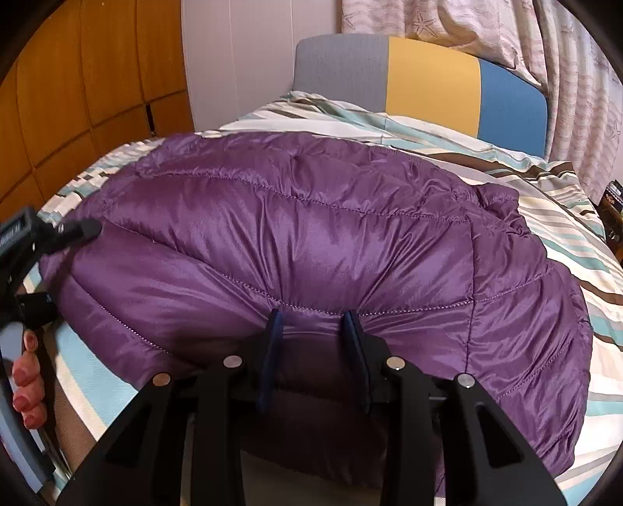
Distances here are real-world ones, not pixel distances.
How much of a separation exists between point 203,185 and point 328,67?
35.93 inches

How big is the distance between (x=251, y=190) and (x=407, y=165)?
0.149 metres

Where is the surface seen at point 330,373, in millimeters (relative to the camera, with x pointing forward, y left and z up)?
(101, -9, -52)

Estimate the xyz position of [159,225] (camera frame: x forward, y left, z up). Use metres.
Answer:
(0.122, 0.091, 0.021)

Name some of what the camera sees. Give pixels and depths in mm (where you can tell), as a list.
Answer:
- striped cover (565, 218)
- purple quilted puffer jacket (312, 241): 124 mm

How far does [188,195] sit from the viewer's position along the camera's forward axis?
0.130 metres

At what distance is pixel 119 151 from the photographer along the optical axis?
0.502 metres

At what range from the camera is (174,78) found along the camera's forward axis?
40.35 inches

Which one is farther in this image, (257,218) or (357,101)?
(357,101)

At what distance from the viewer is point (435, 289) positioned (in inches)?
4.72

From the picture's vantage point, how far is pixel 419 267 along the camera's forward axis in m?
0.122

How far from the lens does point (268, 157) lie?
0.154 m

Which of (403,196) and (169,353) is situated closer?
(169,353)

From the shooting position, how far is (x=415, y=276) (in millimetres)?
122

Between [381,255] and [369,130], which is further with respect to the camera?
[369,130]

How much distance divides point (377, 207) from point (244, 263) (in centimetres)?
8.6

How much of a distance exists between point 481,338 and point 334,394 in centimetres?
9.0

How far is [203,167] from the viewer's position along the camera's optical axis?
15.0 centimetres
